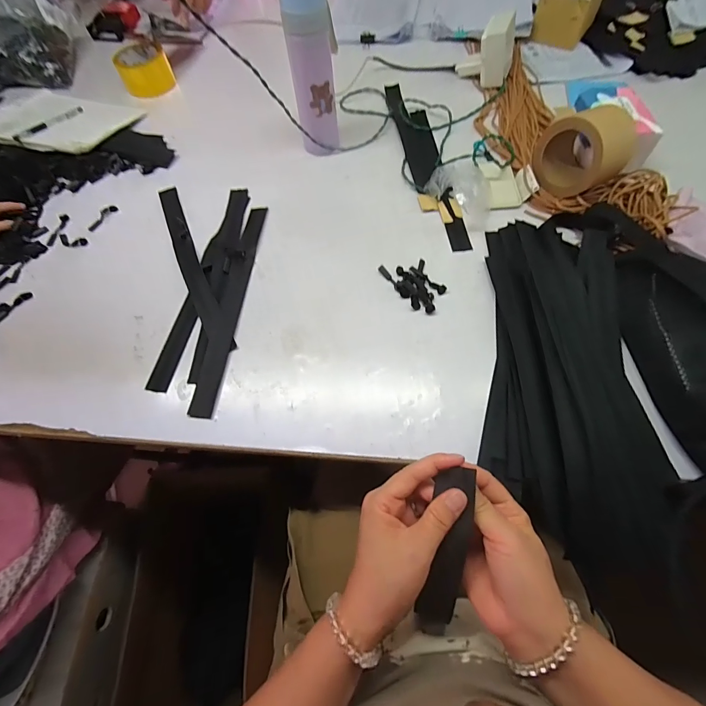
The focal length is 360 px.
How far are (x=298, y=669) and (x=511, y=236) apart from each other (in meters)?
0.547

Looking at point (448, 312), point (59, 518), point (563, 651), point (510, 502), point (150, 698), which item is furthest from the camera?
point (150, 698)

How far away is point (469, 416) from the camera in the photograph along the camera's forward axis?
16.61 inches

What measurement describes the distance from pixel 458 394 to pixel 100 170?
71.6cm

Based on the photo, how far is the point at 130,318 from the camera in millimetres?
500

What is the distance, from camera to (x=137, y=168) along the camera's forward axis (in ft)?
2.101

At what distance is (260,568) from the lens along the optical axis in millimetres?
655

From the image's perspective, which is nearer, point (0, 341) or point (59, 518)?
point (0, 341)

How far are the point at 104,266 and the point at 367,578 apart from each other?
0.557 m

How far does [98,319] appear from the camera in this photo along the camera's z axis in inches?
19.55

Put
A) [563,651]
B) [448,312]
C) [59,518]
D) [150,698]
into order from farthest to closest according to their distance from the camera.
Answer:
[150,698] > [59,518] > [448,312] > [563,651]

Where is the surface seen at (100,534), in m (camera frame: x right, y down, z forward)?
(-0.456, 0.328, 0.645)

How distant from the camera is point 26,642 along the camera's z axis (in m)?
0.534

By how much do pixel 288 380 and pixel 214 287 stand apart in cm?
18.5

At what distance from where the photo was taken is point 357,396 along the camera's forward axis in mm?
441

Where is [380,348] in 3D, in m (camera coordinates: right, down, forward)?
(0.036, -0.005, 0.468)

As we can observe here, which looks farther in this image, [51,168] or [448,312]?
[51,168]

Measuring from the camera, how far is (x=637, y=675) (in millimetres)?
250

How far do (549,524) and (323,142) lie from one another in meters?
0.649

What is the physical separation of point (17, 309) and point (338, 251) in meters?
0.476

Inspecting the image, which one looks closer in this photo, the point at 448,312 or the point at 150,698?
the point at 448,312

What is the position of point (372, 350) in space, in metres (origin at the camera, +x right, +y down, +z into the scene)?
(0.026, -0.003, 0.468)

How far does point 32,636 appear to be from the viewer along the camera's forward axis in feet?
1.778
